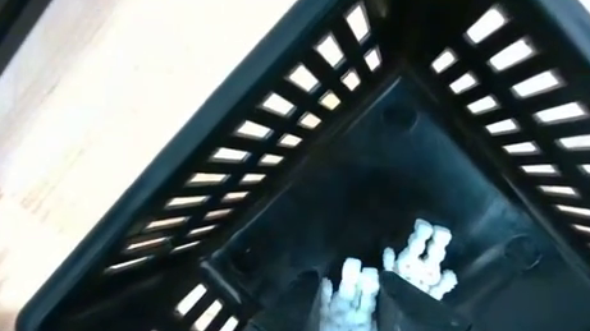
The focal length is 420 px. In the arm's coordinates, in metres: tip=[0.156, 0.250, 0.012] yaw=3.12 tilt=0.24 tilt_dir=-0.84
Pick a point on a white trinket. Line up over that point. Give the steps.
White trinket: pixel (348, 312)
Going straight down, the gripper lands at: (349, 289)
Gap right in the image ≈ 0.000 m
Gap up in the image ≈ -0.006 m
Image right, in the arm's axes = (cos(yaw), sin(yaw)) = (cos(3.12), sin(3.12)) = (-1.000, 0.022)
Image up, in the arm's axes = (-sin(yaw), cos(yaw)) = (-0.022, -1.000)
Move = gap right × image right + gap up × image up = 0.000 × (-1.000, 0.022) + (-0.006) × (-0.022, -1.000) = (0.000, 0.006) m
Goal = tip + move = (0.156, 0.250) + (0.000, 0.006) = (0.156, 0.256) m
Length of the move = √(0.000² + 0.006²) = 0.006 m
Lined up before moving (within 0.02 m)? 0.006 < 0.02, so yes
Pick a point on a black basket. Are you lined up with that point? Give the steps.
Black basket: pixel (280, 175)
Going straight down, the gripper lands at: (349, 289)
Gap right in the image ≈ -0.021 m
Gap up in the image ≈ 0.030 m
Image right, in the arm's axes = (cos(yaw), sin(yaw)) = (cos(3.12), sin(3.12)) = (-1.000, 0.022)
Image up, in the arm's axes = (-sin(yaw), cos(yaw)) = (-0.022, -1.000)
Move = gap right × image right + gap up × image up = -0.021 × (-1.000, 0.022) + 0.030 × (-0.022, -1.000) = (0.020, -0.030) m
Goal = tip + move = (0.156, 0.250) + (0.020, -0.030) = (0.176, 0.220) m
Length of the move = √(0.020² + (-0.030)²) = 0.036 m
Lined up (within 0.02 m)? 0.036 ≥ 0.02, so no
